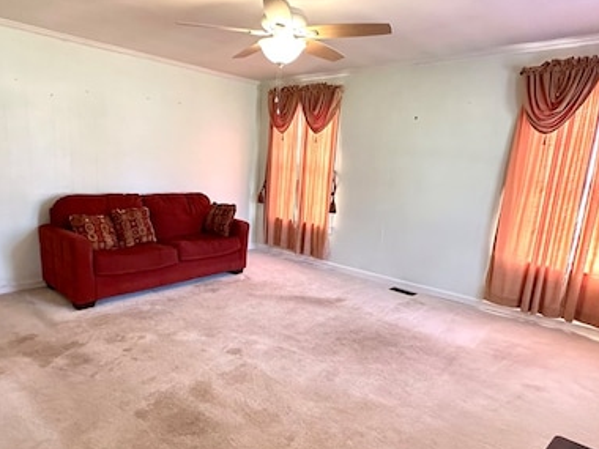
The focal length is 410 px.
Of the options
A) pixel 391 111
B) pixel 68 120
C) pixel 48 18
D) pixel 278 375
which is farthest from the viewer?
pixel 391 111

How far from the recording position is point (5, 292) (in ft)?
11.8

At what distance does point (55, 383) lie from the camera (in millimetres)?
2269

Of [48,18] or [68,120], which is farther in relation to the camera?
[68,120]

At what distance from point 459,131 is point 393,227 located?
120cm

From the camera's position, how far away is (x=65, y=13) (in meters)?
3.15

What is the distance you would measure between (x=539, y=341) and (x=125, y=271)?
3.59m

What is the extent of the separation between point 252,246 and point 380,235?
209 centimetres

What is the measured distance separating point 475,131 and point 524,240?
1.13 metres

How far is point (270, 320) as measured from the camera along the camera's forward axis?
3.48m

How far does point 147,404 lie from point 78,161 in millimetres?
2899

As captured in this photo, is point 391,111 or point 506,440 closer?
point 506,440

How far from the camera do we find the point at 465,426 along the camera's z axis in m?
2.27

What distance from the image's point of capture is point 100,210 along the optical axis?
13.4 ft

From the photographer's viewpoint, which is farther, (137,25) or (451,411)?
(137,25)

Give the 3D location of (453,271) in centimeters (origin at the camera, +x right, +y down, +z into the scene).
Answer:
(156, 51, 439)

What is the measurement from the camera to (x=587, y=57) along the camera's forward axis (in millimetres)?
3537

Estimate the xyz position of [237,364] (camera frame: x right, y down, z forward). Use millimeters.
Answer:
(-436, 958, 2693)

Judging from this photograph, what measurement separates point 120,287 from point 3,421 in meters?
1.74

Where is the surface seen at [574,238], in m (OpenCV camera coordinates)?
(2.29, 0.14, 3.69)

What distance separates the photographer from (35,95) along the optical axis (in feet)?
12.1

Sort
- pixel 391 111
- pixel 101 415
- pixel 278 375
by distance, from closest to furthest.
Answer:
pixel 101 415
pixel 278 375
pixel 391 111

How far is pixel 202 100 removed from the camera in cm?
516
